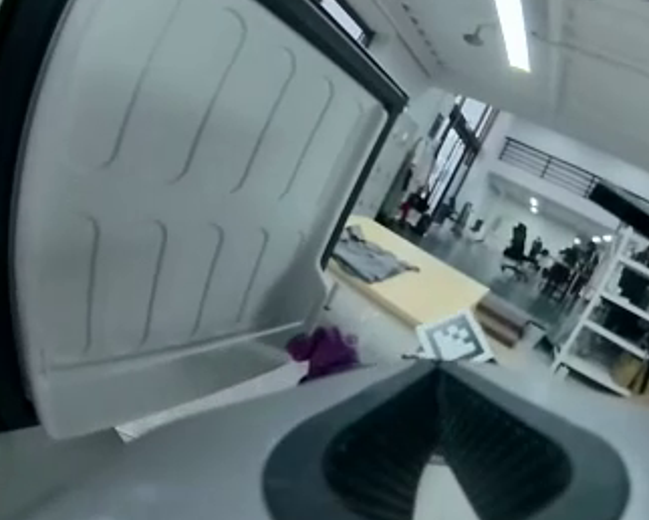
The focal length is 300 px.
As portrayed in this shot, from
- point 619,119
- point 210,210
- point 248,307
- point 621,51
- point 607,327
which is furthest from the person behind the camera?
point 607,327

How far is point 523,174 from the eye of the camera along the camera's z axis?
318.3cm

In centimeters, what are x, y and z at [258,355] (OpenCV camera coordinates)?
(-9.1, 12.8, 42.7)

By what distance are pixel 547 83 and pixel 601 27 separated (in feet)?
3.959

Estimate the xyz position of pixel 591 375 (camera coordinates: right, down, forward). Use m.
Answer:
(2.488, 1.287, 2.176)

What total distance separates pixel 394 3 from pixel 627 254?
3640 mm

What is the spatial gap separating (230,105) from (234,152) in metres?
0.041

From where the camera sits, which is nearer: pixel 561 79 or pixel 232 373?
pixel 232 373

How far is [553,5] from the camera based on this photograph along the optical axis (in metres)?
1.112

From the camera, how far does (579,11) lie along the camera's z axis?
113.0 cm

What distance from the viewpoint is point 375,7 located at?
8.115 ft

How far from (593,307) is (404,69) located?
3.556 metres

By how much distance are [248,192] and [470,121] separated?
4.072 m

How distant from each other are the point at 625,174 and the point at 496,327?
8.354 feet

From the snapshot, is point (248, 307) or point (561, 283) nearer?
point (248, 307)

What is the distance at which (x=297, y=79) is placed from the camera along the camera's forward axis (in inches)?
9.78

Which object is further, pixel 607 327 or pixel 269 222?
pixel 607 327

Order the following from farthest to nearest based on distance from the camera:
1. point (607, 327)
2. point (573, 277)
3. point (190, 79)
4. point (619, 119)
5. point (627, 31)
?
point (573, 277), point (607, 327), point (619, 119), point (627, 31), point (190, 79)

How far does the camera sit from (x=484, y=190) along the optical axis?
11.654 feet

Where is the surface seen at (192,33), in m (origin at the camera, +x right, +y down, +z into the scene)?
(-0.100, -0.146, 0.179)

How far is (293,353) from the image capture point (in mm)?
385

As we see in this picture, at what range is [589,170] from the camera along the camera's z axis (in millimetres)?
2640

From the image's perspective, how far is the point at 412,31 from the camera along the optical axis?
2788 mm
